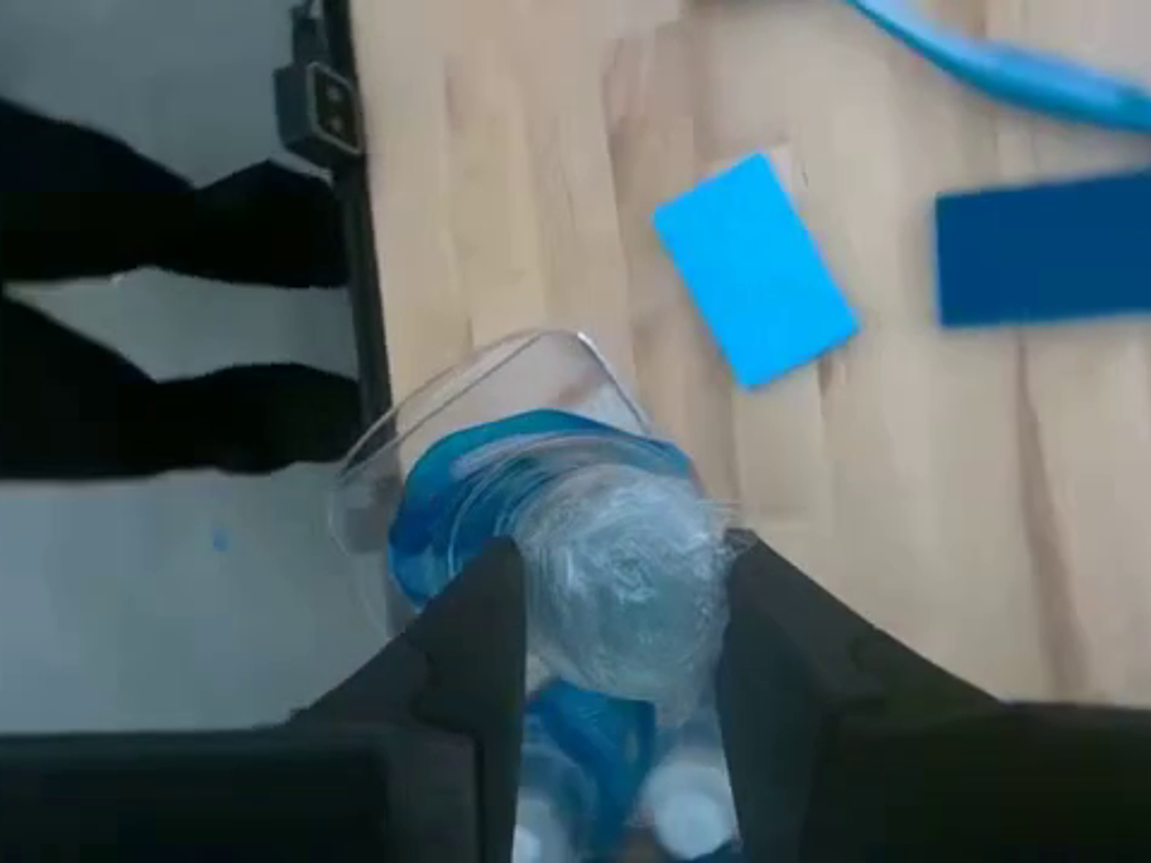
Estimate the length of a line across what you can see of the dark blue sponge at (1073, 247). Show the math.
Actual span ≈ 6.0 cm
Opposite edges: (1067, 183), (1080, 317)
Span in the image = √((1080 − 1067)² + (317 − 183)²) = 135 px
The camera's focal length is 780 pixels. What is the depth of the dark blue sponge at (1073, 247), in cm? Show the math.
Distance from the camera = focal length × actual span ÷ span in the image = 780 × 6.0 ÷ 135 = 34.7 cm
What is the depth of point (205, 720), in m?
1.601
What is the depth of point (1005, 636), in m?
0.366
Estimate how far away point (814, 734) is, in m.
0.064
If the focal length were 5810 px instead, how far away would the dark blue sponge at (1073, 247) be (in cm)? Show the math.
Distance from the camera = focal length × actual span ÷ span in the image = 5810 × 6.0 ÷ 135 = 258.2 cm
